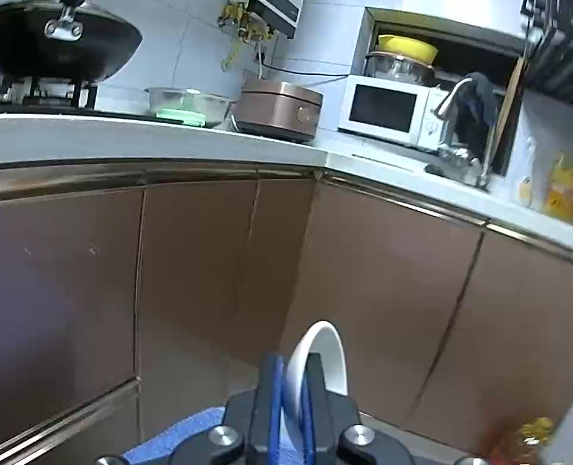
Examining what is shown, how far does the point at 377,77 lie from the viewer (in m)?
1.417

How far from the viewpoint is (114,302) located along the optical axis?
45.2cm

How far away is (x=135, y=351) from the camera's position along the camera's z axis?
51.5cm

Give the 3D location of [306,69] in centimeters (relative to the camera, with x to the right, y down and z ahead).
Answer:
(8.5, -71.3, 150.1)

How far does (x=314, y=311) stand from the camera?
103.9 cm

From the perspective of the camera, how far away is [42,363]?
13.92 inches

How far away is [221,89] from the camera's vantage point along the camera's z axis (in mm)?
1355

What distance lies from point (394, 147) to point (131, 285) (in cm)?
118.0

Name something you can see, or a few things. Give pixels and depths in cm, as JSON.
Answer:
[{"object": "microwave", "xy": [388, 110], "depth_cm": 136.2}, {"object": "rice cooker", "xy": [280, 110], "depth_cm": 125.2}, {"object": "white ceramic spoon", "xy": [295, 372], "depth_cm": 11.0}, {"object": "white counter", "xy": [68, 134], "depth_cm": 31.7}]

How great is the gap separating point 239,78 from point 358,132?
20.96 inches

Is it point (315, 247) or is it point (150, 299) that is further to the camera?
point (315, 247)

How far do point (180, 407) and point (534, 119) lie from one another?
147.1cm

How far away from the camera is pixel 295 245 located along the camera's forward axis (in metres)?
0.973

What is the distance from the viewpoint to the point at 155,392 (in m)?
0.583

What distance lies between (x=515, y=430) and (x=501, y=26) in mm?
1437

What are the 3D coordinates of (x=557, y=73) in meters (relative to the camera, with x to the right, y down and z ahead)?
(0.876, -0.545, 0.891)

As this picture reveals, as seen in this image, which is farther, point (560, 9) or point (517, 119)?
point (517, 119)

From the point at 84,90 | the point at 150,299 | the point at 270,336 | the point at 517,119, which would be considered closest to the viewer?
the point at 150,299
